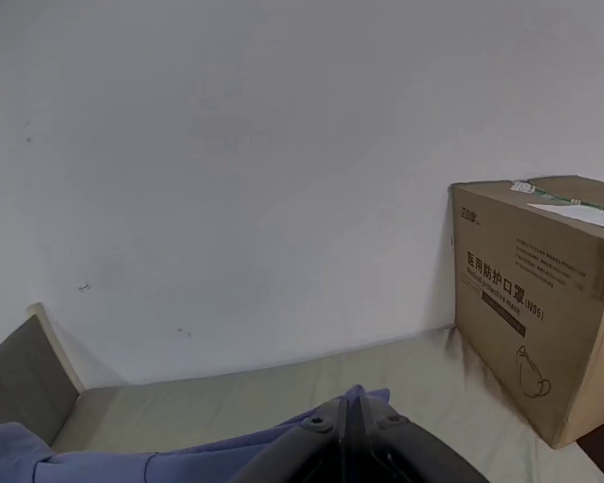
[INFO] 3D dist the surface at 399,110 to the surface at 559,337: 69.5 centimeters
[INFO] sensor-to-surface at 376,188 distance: 88.5 centimeters
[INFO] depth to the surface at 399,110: 81.7 centimeters
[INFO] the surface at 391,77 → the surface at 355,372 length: 85.7 centimeters
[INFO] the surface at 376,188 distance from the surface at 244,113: 42.0 centimeters
